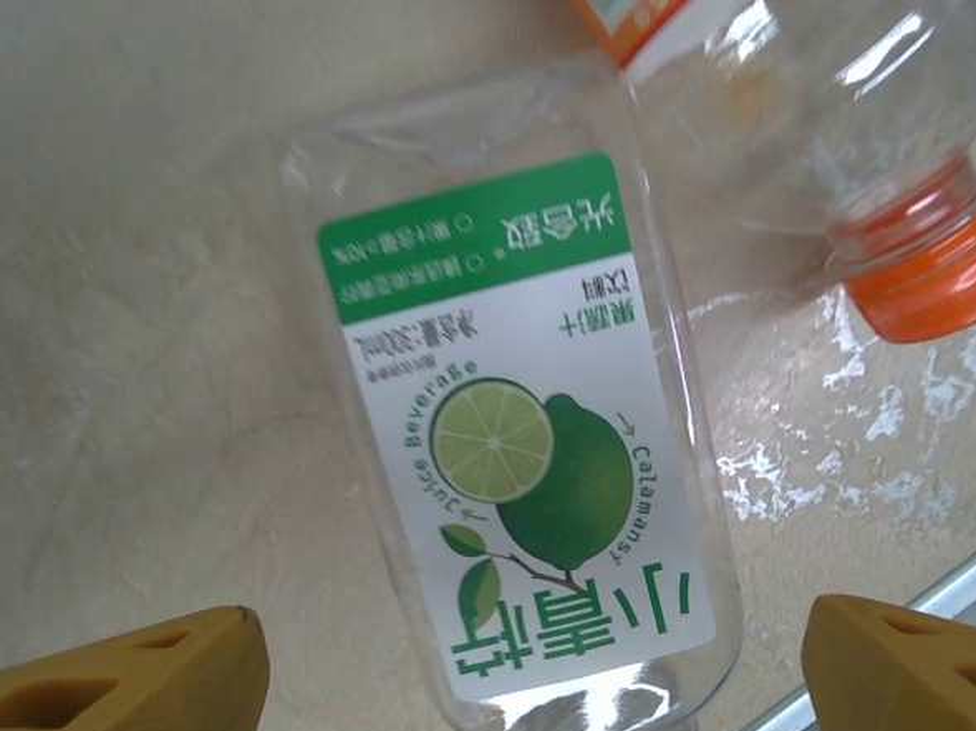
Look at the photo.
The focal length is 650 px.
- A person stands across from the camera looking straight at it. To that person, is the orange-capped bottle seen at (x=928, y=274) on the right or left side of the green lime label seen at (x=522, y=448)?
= left
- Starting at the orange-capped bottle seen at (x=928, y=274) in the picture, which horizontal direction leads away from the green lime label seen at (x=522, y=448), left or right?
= right
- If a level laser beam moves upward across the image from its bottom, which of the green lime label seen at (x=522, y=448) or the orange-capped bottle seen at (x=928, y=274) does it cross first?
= the green lime label
